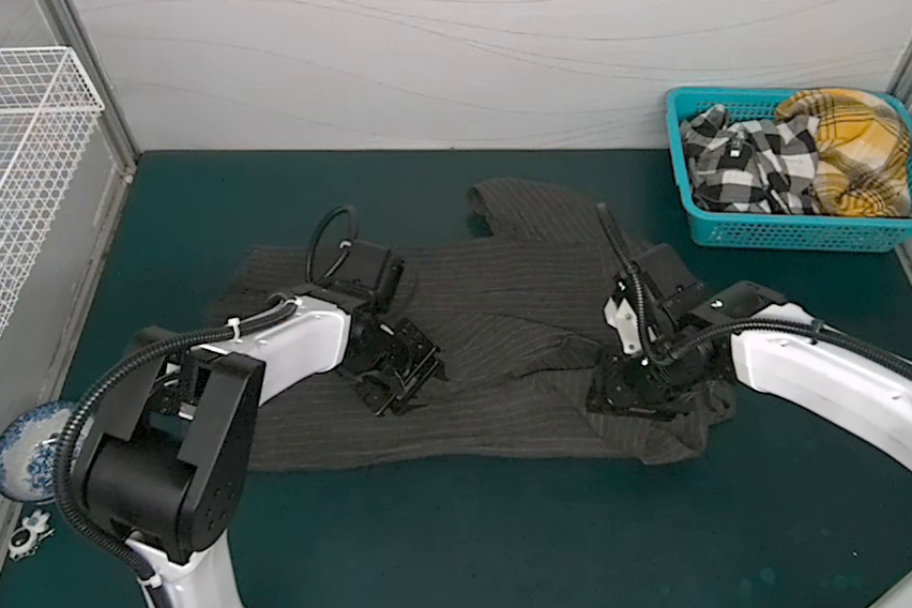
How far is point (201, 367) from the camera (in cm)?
54.4
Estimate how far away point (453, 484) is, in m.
0.899
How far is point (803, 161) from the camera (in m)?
1.108
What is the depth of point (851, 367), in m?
0.554
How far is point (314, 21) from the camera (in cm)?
109.1
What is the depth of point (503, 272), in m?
1.085
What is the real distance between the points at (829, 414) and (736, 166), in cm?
57.8
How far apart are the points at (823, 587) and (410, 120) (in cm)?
82.4
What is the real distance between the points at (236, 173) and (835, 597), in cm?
97.9
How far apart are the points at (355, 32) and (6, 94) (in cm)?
45.3
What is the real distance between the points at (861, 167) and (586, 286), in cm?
42.1
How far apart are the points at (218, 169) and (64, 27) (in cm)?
30.1
